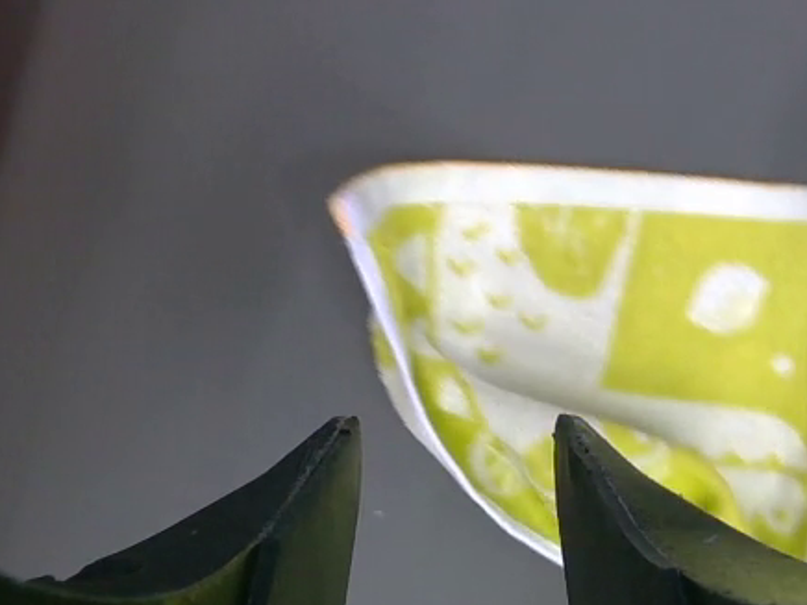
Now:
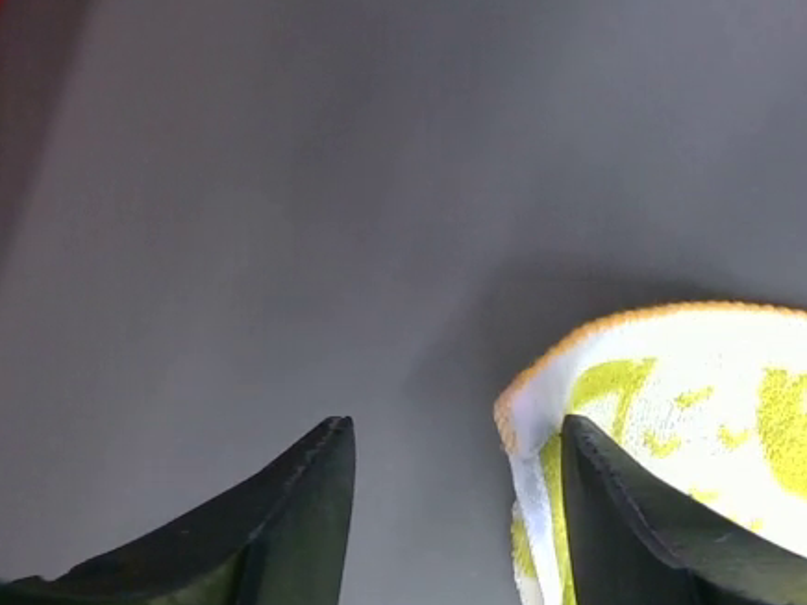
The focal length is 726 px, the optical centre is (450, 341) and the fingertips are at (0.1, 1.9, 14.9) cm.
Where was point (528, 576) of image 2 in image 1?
[390, 369]
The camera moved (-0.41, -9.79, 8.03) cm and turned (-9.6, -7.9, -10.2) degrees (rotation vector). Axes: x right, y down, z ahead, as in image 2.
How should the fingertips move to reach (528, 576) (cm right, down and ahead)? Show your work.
Same point in image 1: (390, 369)
Lens distortion: small
Corrected for the turn = (390, 369) rotated by (9.6, 7.9, 10.2) degrees = (497, 245)
Disparity in y = 245 - 576 = -331 px
Pixels from centre = 245 - 341 = -96 px
Depth = (focal length × move down - pixels from centre × move ahead) / disparity = (726 × (-9.79) - (-96) × 8.03) / (-331) = (-7107.54 - (-770.88)) / (-331) = -6336.66 / (-331) = 19.1 cm
Right of the camera = (x - centre x) × depth / focal length = (528 - 450) × 19.1 / 726 = 2.1 cm
Down from the camera = (y - centre y) × depth / focal length = (576 - 341) × 19.1 / 726 = 6.2 cm
From the fingertips = (right, down, depth) - fingertips = (2.1, 6.2, 19.1) - (0.1, 1.9, 14.9) = (2.0, 4.3, 4.2) cm
If I closed now, would that point be between the fingertips? no
